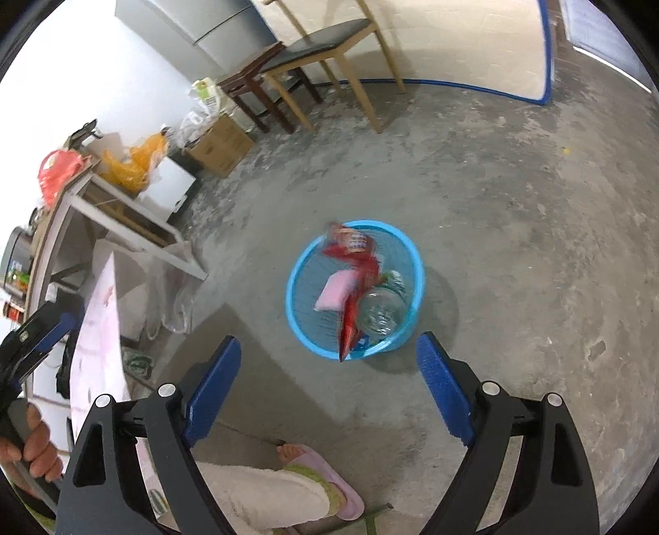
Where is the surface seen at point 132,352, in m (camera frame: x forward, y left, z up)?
(0.967, 1.001, -0.415)

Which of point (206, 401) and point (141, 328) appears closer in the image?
point (206, 401)

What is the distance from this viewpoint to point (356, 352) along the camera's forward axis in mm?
374

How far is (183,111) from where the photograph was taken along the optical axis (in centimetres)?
149.7

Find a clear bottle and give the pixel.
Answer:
(381, 311)

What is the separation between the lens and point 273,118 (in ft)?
4.489

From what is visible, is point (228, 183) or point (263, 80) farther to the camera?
point (228, 183)

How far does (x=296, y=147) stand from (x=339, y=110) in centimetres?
29.4

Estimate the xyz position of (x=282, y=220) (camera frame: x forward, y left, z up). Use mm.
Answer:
(908, 164, 190)

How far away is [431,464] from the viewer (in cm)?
39.9

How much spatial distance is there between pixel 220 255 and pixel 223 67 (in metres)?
1.189

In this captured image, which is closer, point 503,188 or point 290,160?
point 503,188

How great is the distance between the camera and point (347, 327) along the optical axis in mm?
354

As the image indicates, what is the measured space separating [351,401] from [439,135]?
2.842ft

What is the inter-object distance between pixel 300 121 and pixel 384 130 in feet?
1.842

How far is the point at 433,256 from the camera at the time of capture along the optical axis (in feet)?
1.927

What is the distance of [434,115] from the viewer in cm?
77.3

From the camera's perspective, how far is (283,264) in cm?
81.6
